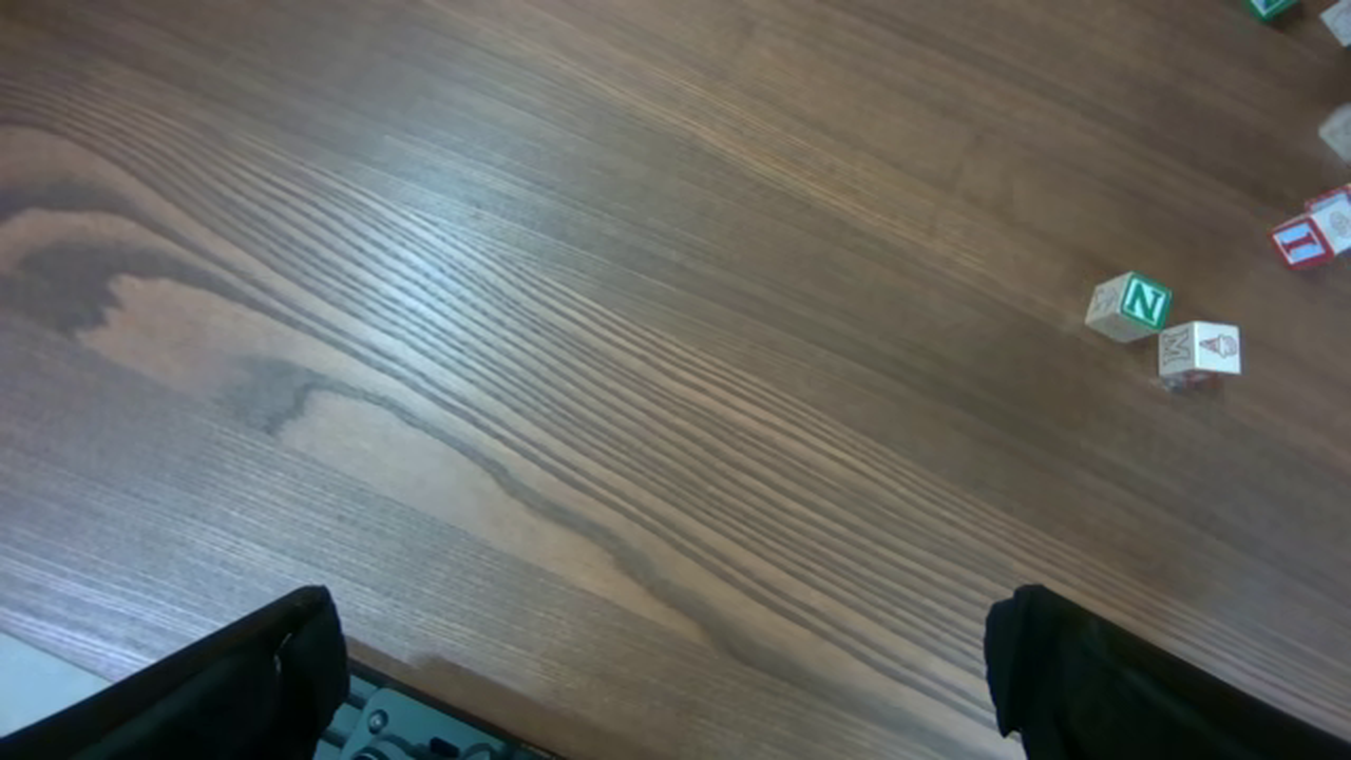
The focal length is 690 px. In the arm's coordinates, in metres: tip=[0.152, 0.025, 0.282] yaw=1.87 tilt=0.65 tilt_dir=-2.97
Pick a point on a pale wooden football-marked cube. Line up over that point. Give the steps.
Pale wooden football-marked cube: pixel (1128, 309)
Where the gripper would land: (624, 537)
Gap right in the image ≈ 0.297 m
Gap up in the image ≈ 0.135 m
Image right, in the arm's axes = (cos(yaw), sin(yaw)) = (cos(1.87), sin(1.87)) = (-0.295, 0.956)
Image up, in the arm's axes = (-sin(yaw), cos(yaw)) = (-0.956, -0.295)
Move = gap right × image right + gap up × image up = 0.297 × (-0.295, 0.956) + 0.135 × (-0.956, -0.295) = (-0.217, 0.244) m
New position = tip + move = (0.152, 0.025) + (-0.217, 0.244) = (-0.065, 0.269) m
Length of the move = √((-0.217)² + 0.244²) = 0.327 m
Already lined up (within 0.02 m)? 0.327 ≥ 0.02, so no
